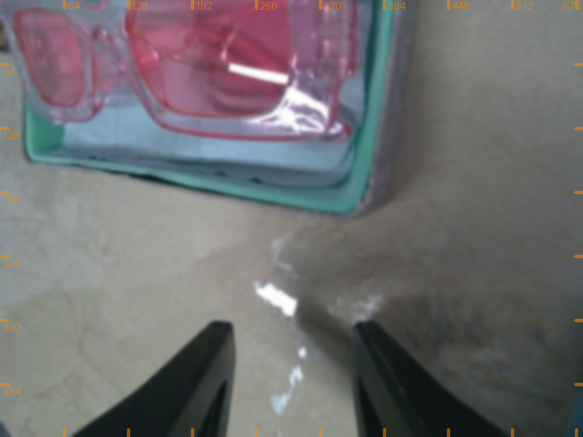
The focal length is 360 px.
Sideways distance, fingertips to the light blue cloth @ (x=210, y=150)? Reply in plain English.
2.7 cm to the left or so.
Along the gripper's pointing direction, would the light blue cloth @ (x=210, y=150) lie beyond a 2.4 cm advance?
Yes
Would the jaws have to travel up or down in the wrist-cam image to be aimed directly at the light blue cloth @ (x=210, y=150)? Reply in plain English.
Shift up, then it points at the light blue cloth @ (x=210, y=150).
